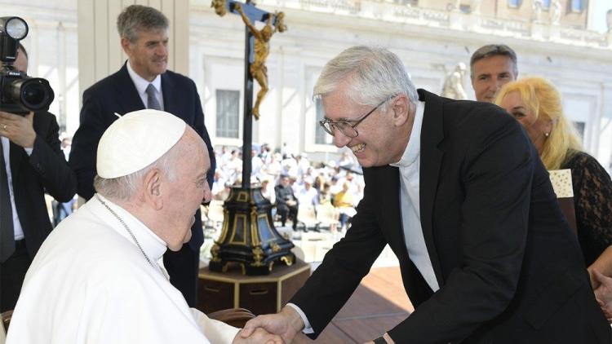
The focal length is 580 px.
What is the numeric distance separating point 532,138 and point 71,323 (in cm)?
188

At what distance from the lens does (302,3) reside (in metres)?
24.1

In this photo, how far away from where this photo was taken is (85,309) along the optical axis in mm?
1195

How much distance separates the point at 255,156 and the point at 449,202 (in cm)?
1761

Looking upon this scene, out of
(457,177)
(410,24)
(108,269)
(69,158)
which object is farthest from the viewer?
(410,24)

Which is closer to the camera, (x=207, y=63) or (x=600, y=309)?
(x=600, y=309)

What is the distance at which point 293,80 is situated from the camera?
24.0 m

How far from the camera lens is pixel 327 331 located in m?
3.52

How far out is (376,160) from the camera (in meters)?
1.67

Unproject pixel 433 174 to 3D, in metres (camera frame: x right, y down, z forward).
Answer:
(0.36, 0.01, 1.64)

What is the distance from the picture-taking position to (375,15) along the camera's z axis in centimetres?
2528

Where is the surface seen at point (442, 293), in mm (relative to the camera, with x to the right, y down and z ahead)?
(365, 323, 1538)

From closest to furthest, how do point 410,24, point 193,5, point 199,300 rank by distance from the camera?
point 199,300 → point 193,5 → point 410,24

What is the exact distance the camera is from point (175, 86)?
3.15 meters

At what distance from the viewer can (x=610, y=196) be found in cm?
211

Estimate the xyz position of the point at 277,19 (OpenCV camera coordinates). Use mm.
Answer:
(-229, -1201, 4547)

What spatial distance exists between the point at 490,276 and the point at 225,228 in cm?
308

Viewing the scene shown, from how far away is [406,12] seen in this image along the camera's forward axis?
2617 centimetres

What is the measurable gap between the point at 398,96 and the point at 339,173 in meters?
17.8

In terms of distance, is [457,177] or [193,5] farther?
[193,5]

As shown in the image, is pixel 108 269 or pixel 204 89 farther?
pixel 204 89

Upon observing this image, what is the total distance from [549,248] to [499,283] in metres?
0.27

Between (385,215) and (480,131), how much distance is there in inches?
16.2
